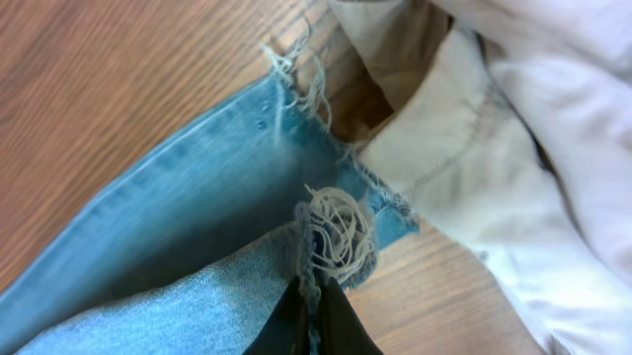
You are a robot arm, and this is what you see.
(1) Point (286,179) is how far from the camera? A rough figure will do.
Solution: ~8 inches
(2) how far behind point (600,313), depth-wise, is point (185,270)? A rough figure will do.
Solution: ~3 inches
(3) How far away does point (453,136) sit from the point where this was shot? A rough figure will do.
Solution: ~4 inches
(4) Work out how far point (605,199) is from the camera's viewpoint. A rough figure will do.
Solution: ~5 inches
(5) Which is closer to the camera if you compare point (328,70) and point (429,26)?
Solution: Point (429,26)
